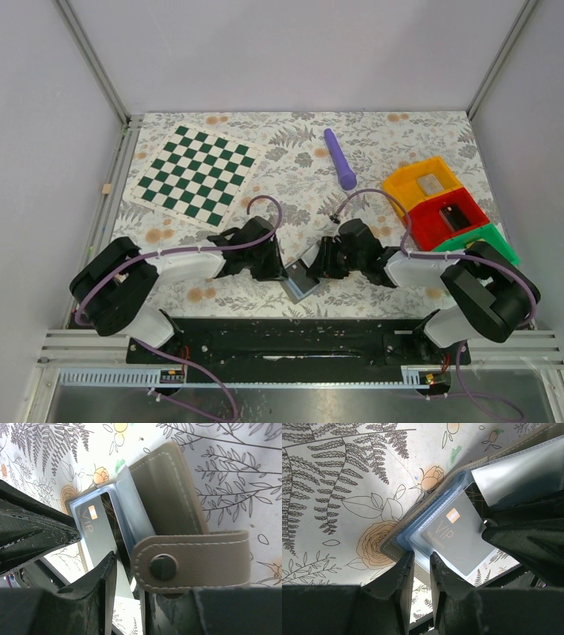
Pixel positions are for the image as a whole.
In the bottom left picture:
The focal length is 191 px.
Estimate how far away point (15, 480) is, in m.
0.275
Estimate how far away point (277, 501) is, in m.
0.087
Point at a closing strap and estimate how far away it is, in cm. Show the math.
Location: (190, 557)
Opposite edges: (131, 567), (250, 558)
Apparent size = √((250 − 131)² + (567 − 558)²) = 119 px
Actual size ≈ 4.1 cm
Distance = focal length × actual size / apparent size = 191 × 4.1 / 119 = 6.6 cm
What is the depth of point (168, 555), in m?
0.063
